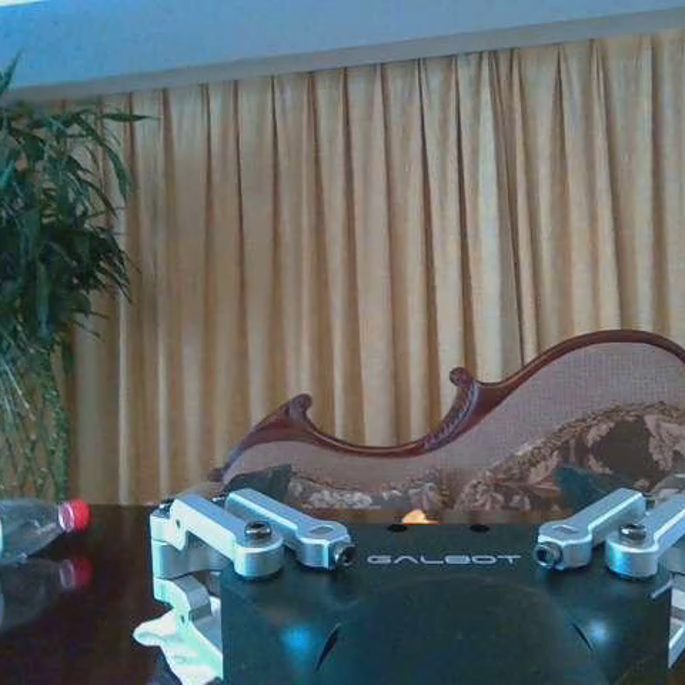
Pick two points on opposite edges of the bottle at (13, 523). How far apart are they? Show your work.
Actual size ≈ 6.2 cm
Edge pixels: (9, 500), (21, 560)
Size in pixels = sqrt((21 - 9)^2 + (560 - 500)^2) = 61 px
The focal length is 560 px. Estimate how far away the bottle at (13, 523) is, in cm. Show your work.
Depth = focal length * actual size / size in pixels = 560 * 6.2 / 61 = 56.9 cm
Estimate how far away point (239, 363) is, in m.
2.60
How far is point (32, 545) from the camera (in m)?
0.57
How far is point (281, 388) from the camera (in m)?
2.56
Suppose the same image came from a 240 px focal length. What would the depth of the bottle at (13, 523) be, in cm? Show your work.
Depth = focal length * actual size / size in pixels = 240 * 6.2 / 61 = 24.4 cm
